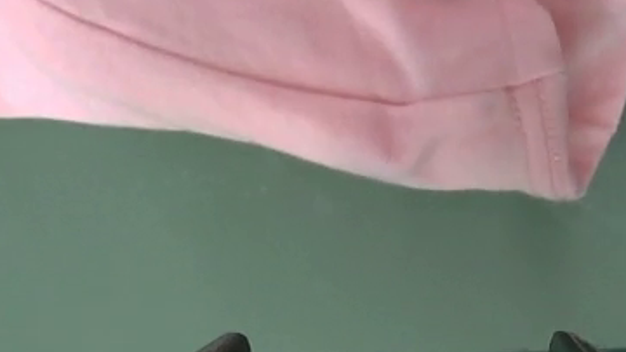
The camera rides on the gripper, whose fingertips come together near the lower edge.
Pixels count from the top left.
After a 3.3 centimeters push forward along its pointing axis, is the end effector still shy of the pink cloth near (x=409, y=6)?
yes
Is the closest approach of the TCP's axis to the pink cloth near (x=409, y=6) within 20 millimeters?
no
